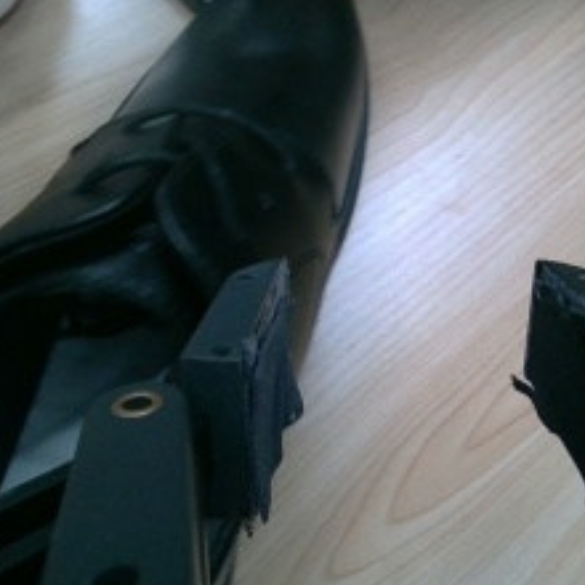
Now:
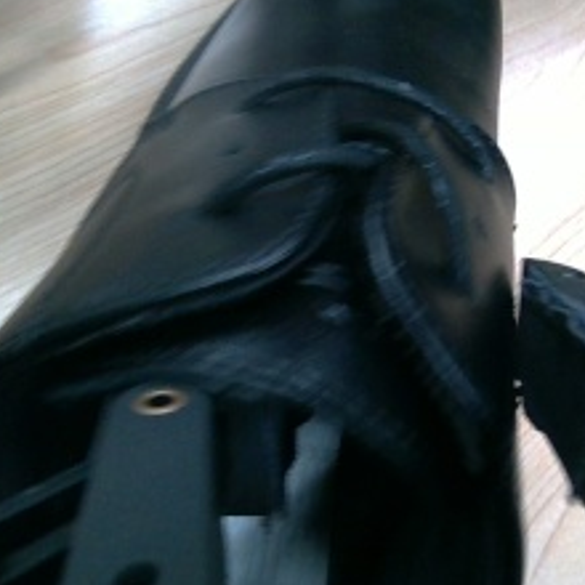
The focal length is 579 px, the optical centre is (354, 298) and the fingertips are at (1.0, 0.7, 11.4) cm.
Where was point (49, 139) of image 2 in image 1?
[23, 166]
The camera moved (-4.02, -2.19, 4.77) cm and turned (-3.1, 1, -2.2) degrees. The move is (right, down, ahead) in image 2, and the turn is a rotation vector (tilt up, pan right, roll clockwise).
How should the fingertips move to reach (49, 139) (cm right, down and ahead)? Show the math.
Same point in image 1: (23, 166)
Lens distortion: small
Without the rotation = (23, 166) rotated by (3.1, -1, 2.2) degrees = (11, 118)
Shift in x = 11 − 49 = -38 px
Pixels from centre = 11 − 354 = -343 px
Depth = (focal length × move right − pixels from centre × move ahead) / shift = (579 × (-4.02) − (-343) × 4.77) / (-38) = (-2327.58 − (-1636.11)) / (-38) = -691.47 / (-38) = 18.2 cm
Right of the camera = (x − centre x) × depth / focal length = (49 − 354) × 18.2 / 579 = -9.6 cm
Down from the camera = (y − centre y) × depth / focal length = (139 − 298) × 18.2 / 579 = -5.0 cm
From the fingertips = (right, down, depth) − fingertips = (-9.6, -5.0, 18.2) − (1.0, 0.7, 11.4) = (-10.6, -5.7, 6.8) cm
If I closed now, would that point be between the fingertips? no
